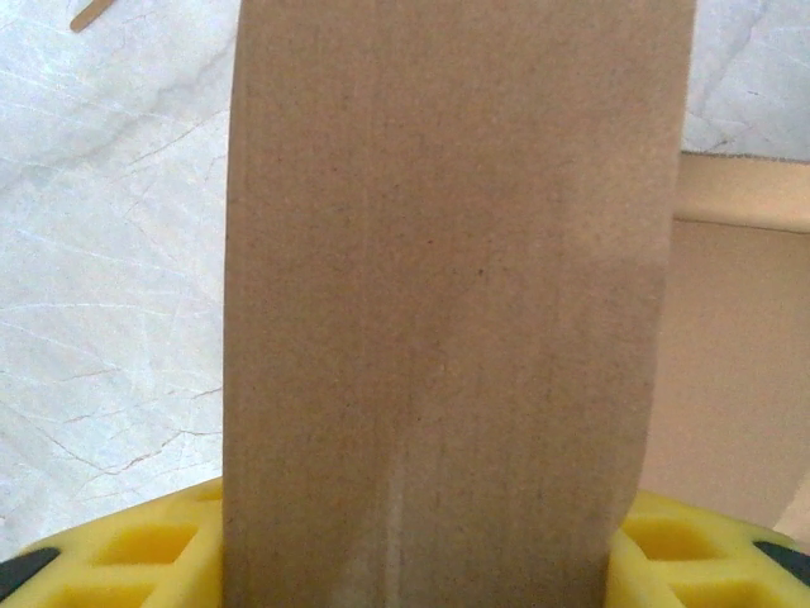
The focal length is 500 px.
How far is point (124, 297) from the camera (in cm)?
20.1
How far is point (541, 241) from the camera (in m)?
0.055
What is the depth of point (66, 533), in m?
0.067
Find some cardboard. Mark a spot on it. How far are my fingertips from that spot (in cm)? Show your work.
Where the fingertips would meet: at (402, 493), depth: about 9.3 cm
Cardboard: at (451, 180), depth: about 5.5 cm
Ahead = object depth - fingertip depth = 5.5 - 9.3 = -3.8 cm
Right of the fingertips: about 0.5 cm
Down from the fingertips: about -4.9 cm
Total distance = sqrt(ahead^2 + right^2 + down^2) = sqrt((-3.8)^2 + 0.5^2 + (-4.9)^2) = 6.2 cm
